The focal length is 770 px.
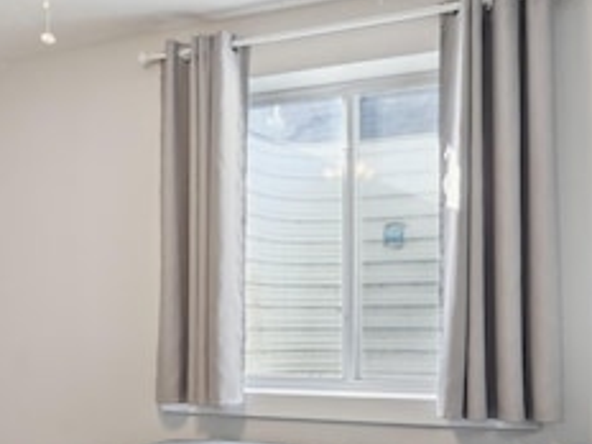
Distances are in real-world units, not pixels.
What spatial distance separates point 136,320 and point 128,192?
0.55m

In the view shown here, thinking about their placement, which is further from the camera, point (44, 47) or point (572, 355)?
point (44, 47)

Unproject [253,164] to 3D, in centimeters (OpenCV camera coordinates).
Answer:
(-19, -22, 321)

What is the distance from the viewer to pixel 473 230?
8.78ft

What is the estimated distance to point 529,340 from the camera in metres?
2.62

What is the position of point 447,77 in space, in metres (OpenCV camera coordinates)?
(0.49, -0.47, 2.82)

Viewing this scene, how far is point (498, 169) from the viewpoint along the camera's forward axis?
2.68 meters

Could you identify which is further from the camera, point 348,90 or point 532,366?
point 348,90

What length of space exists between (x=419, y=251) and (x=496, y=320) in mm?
473

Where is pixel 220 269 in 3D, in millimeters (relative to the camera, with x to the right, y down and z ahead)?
(-298, 188, 2936)

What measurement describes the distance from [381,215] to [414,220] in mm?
130

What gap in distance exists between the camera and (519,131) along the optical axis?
2.70 meters

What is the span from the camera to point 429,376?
2.91 m

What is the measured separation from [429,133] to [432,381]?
0.93 meters

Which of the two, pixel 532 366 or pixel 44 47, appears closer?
pixel 532 366

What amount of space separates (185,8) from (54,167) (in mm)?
912

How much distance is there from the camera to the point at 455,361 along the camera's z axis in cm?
264

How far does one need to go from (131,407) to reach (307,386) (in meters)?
0.76

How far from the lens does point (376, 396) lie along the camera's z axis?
2.84 metres

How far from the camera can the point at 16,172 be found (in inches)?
137

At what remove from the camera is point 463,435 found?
273 centimetres
